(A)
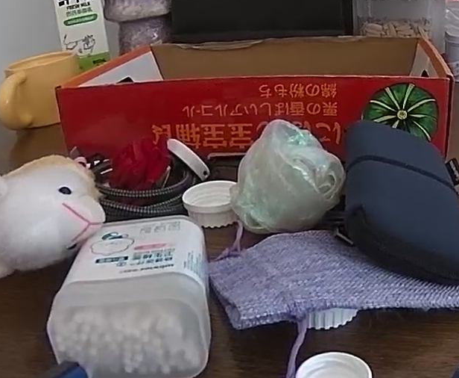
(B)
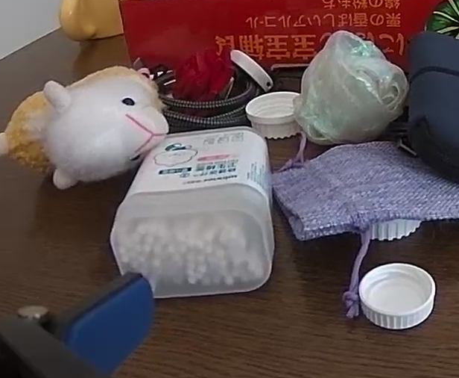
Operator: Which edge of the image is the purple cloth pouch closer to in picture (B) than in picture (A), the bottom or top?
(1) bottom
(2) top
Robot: (2)
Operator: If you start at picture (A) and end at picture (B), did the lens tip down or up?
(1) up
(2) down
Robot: (2)
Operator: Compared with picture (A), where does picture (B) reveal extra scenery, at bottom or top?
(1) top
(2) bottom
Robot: (2)
